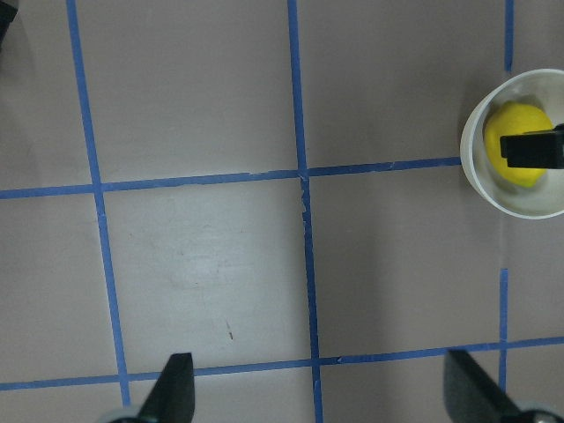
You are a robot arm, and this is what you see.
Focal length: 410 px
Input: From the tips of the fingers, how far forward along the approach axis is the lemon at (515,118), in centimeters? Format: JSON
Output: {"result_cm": 28.7}
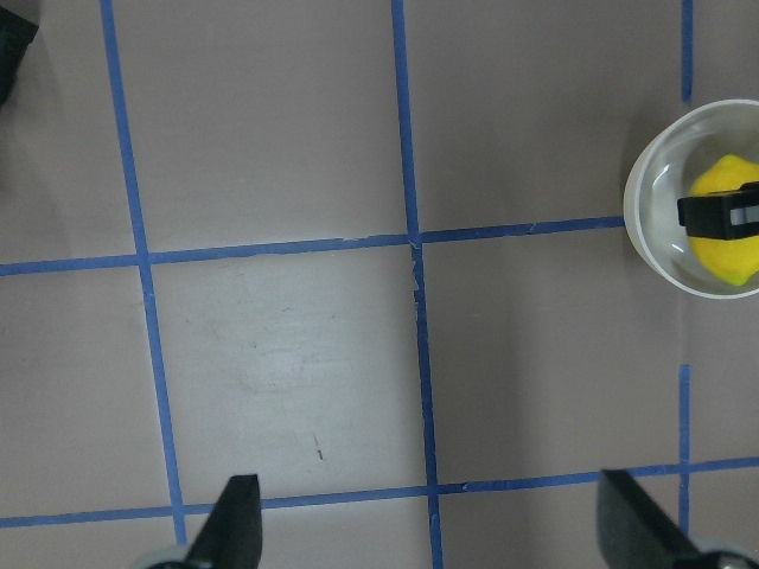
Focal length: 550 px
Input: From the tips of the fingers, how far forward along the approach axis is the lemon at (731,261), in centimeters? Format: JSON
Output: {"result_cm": 28.0}
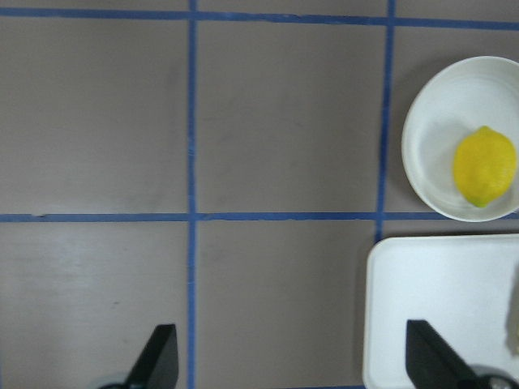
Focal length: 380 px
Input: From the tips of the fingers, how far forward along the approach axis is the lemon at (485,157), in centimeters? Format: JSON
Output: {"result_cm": 27.5}
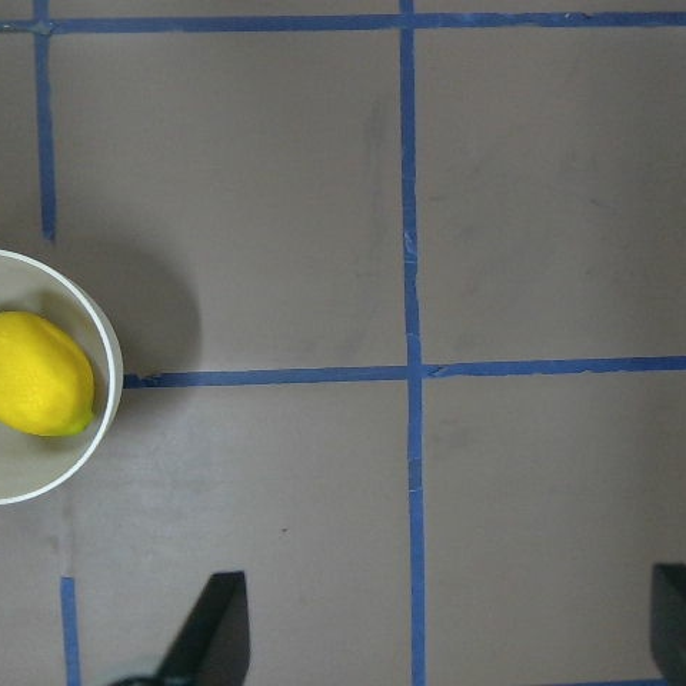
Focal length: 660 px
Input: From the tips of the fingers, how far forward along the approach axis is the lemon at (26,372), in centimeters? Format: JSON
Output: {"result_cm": 24.2}
